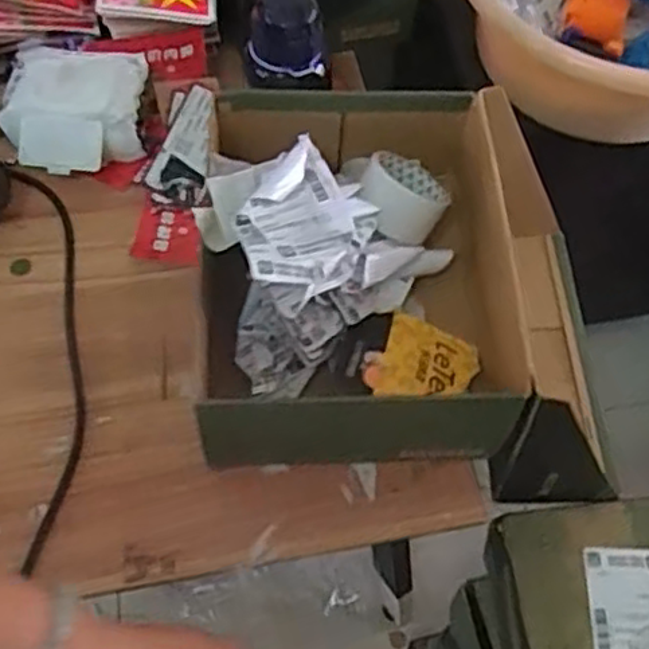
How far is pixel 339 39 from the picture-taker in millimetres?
978

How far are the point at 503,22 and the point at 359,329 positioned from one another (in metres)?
0.44

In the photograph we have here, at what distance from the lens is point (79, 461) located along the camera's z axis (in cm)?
72.7

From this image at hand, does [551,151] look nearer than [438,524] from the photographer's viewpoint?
No

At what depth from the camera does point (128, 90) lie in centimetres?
86.4

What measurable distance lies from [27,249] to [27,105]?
0.469 ft

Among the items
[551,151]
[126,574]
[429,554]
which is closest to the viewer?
[126,574]

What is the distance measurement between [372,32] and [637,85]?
1.042ft

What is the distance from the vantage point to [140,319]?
0.80 meters

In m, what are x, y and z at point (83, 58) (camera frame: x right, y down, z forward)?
(-0.255, -0.283, 0.875)

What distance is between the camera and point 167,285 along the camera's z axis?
81.6 centimetres

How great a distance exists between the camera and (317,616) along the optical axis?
1366 millimetres

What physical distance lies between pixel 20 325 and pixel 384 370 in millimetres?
351

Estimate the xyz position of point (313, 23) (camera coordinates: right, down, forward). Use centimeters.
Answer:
(-1.0, -27.5, 74.7)

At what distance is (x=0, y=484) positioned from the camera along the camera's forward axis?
0.71m

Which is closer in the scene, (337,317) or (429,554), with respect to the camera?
(337,317)

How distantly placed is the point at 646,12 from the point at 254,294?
68.1cm

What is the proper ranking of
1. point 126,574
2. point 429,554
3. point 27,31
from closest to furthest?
point 126,574
point 27,31
point 429,554

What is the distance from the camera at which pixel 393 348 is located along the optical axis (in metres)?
0.73

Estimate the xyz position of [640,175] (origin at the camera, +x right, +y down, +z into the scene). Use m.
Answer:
(0.421, -0.199, 1.093)

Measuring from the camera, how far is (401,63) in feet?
3.77

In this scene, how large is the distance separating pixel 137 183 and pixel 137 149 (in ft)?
0.12

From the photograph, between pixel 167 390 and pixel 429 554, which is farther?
pixel 429 554
